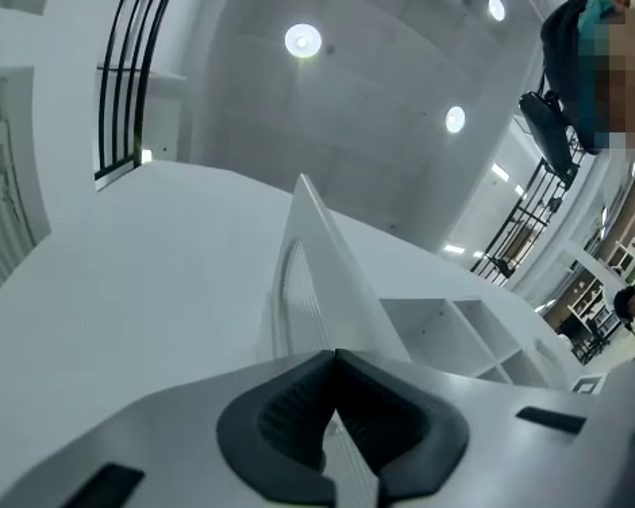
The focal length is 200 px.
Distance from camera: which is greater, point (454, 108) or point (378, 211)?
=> Point (378, 211)
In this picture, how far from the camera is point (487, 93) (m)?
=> 2.9 meters
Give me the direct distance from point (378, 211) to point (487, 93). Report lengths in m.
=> 3.9 meters
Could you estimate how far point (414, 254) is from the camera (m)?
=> 1.7 meters
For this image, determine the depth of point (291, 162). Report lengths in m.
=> 4.1 meters
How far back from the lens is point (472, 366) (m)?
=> 0.6 meters
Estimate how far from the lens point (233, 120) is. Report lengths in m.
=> 3.3 meters
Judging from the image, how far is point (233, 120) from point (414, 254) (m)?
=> 3.8 meters
